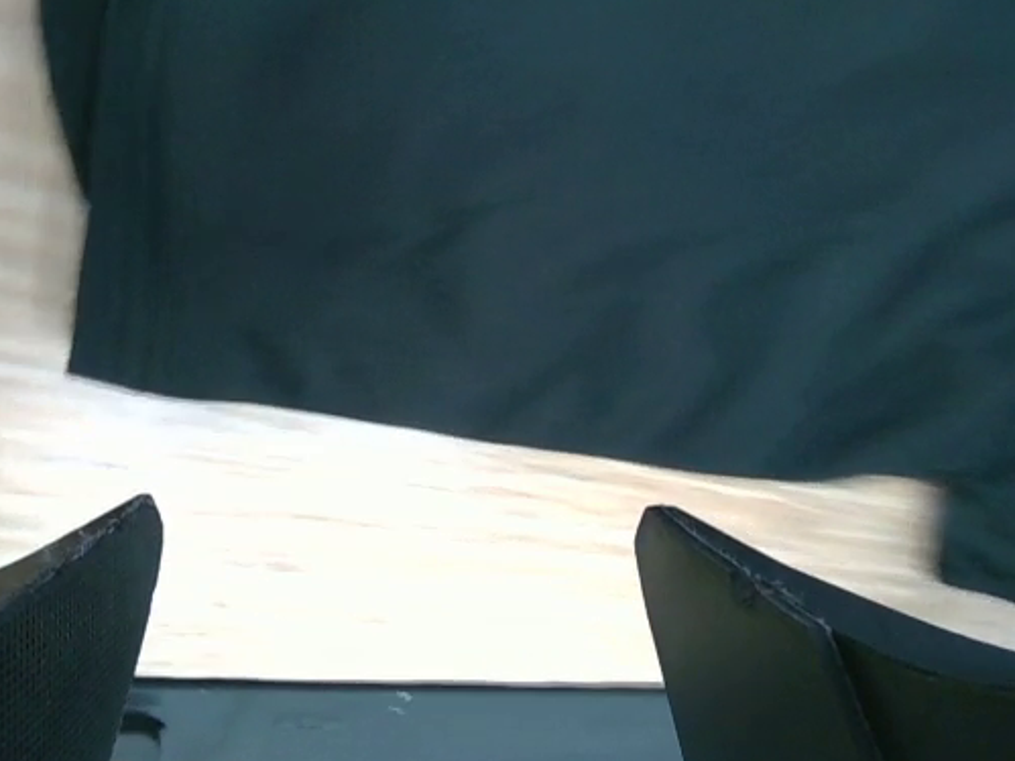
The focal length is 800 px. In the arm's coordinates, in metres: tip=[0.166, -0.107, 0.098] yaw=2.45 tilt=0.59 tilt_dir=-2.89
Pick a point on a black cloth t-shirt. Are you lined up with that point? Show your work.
Black cloth t-shirt: pixel (712, 202)
Where the gripper would land: (294, 375)
Error right in the image ≈ 0.134 m
Error up in the image ≈ 0.041 m
Image right, in the arm's axes = (cos(yaw), sin(yaw)) = (cos(2.45), sin(2.45)) = (-0.770, 0.638)
Image up, in the arm's axes = (-sin(yaw), cos(yaw)) = (-0.638, -0.770)
Move = error right × image right + error up × image up = 0.134 × (-0.770, 0.638) + 0.041 × (-0.638, -0.770) = (-0.129, 0.054) m
Target = tip + move = (0.166, -0.107) + (-0.129, 0.054) = (0.037, -0.053) m
Length of the move = √((-0.129)² + 0.054²) = 0.140 m
Lined up (within 0.02 m)? 0.140 ≥ 0.02, so no
